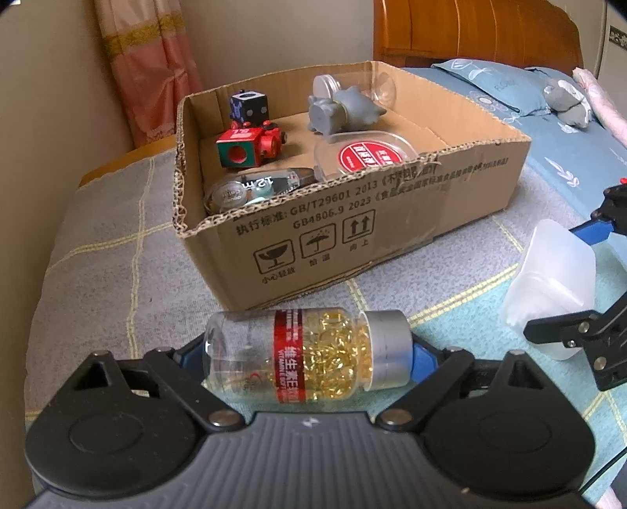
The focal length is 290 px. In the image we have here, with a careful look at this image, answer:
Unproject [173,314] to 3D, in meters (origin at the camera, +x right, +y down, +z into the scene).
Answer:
(-0.092, 0.035, 0.180)

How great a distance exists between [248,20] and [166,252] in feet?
3.412

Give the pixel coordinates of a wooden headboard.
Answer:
(470, 31)

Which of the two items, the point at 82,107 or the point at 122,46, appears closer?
the point at 82,107

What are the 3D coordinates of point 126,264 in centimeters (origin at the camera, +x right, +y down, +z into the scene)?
(-15.3, 0.1, 20.9)

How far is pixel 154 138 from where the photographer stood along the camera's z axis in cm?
67.1

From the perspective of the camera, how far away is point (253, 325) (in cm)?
11.6

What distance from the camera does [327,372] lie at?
11.1 centimetres

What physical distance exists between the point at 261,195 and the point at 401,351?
5.78 inches

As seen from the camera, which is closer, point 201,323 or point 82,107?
point 201,323

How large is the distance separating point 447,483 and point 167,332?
180mm

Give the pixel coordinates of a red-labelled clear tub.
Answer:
(366,156)

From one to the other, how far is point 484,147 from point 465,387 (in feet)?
0.469

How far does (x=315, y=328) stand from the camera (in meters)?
0.118

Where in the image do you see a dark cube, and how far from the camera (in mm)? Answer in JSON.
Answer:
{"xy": [248, 105], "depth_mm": 252}

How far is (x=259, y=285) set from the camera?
0.159 m

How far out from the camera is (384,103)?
333 mm

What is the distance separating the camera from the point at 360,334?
117 mm

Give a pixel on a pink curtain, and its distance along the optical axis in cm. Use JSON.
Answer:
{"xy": [144, 70], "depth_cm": 54.9}

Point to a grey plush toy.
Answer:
(568,98)

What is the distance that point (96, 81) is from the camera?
0.466 meters

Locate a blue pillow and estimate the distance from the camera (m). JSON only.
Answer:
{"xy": [501, 86], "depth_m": 0.680}

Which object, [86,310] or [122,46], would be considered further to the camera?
[122,46]
